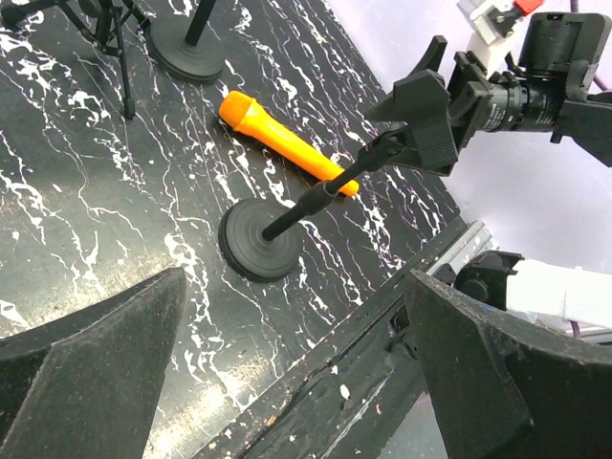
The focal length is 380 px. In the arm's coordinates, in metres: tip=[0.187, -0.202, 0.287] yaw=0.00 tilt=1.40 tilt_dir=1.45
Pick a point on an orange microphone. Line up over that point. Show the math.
Orange microphone: at (241, 110)
Going straight down, the gripper lands at: (136, 364)
Offset right in the image ≈ 0.056 m
Offset up in the image ≈ 0.311 m
Image right, in the arm's axes = (cos(yaw), sin(yaw)) = (cos(0.00), sin(0.00)) = (1.000, 0.000)
Image up, in the arm's axes = (-sin(yaw), cos(yaw)) = (0.000, 1.000)
Move = offset right · image right + offset up · image up = 0.056 · (1.000, 0.000) + 0.311 · (0.000, 1.000) = (0.056, 0.311) m
New position = tip + move = (0.187, -0.202) + (0.056, 0.311) = (0.243, 0.109) m
Distance to move = √(0.056² + 0.311²) = 0.316 m
Lined up before moving (within 0.02 m)? 0.316 ≥ 0.02, so no
